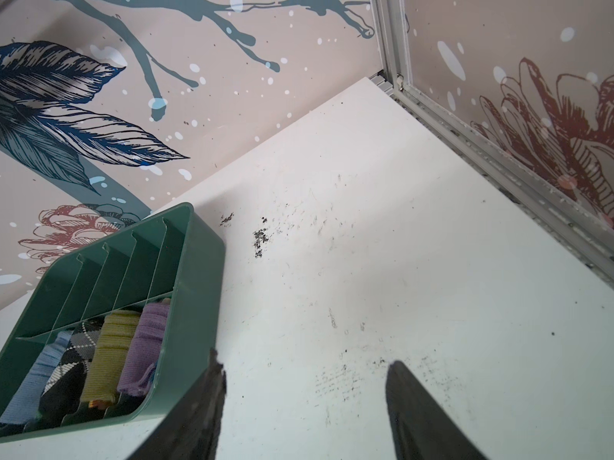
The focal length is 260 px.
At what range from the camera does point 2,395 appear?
339mm

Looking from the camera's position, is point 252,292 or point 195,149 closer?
point 252,292

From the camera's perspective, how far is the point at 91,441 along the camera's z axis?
325 mm

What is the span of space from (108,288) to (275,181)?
297mm

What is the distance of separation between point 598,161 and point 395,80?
0.345 m

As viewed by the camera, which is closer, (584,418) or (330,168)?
(584,418)

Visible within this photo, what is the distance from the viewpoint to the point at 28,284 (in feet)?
1.978

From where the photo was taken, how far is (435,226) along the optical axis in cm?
28.8

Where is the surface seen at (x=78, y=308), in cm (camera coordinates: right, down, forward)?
(-34.8, 11.1, 39.1)

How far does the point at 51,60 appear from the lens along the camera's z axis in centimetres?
37.0

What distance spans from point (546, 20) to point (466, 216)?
0.167 m

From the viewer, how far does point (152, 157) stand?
500 mm

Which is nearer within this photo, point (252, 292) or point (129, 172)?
point (252, 292)

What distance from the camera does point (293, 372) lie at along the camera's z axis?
10.68 inches

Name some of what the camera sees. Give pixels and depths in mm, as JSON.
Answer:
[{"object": "olive-yellow roll", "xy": [110, 355], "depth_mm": 282}, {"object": "purple roll", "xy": [144, 346], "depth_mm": 269}, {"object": "green divider tray", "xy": [194, 303], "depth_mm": 303}]

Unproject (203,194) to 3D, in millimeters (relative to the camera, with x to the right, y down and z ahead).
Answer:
(-206, -66, 510)

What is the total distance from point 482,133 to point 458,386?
0.324 metres

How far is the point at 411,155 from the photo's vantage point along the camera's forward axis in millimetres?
350
